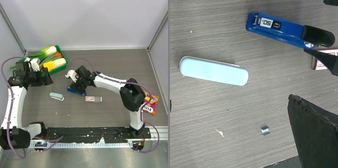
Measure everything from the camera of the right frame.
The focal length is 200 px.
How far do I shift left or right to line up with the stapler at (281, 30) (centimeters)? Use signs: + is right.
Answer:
8.5
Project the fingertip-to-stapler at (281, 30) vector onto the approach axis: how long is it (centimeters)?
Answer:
18.4
